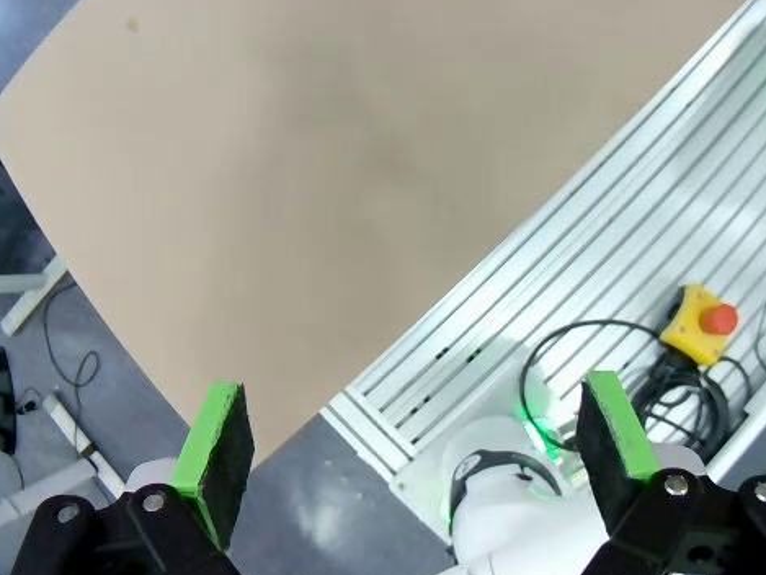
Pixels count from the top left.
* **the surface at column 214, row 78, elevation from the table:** 0 inches
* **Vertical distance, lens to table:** 24 inches
